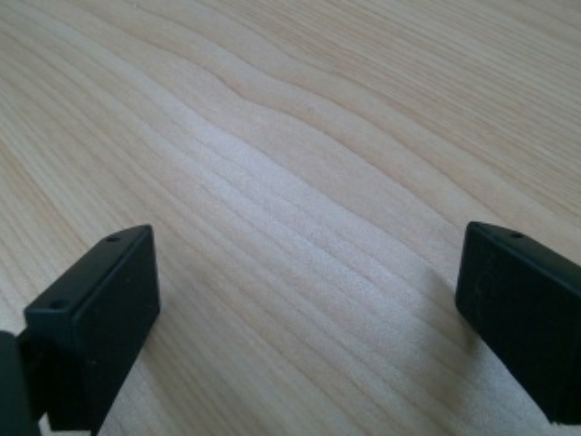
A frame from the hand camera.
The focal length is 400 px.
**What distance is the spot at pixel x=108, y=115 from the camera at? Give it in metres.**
0.132 m

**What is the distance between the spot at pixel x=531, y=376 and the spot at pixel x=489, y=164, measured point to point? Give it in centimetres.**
7.5 cm

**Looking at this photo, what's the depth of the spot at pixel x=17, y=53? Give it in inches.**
5.7 in

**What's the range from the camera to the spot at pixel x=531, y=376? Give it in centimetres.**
7.1 cm

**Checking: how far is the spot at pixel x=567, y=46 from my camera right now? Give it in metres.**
0.157 m

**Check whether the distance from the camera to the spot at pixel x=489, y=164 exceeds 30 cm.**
nope

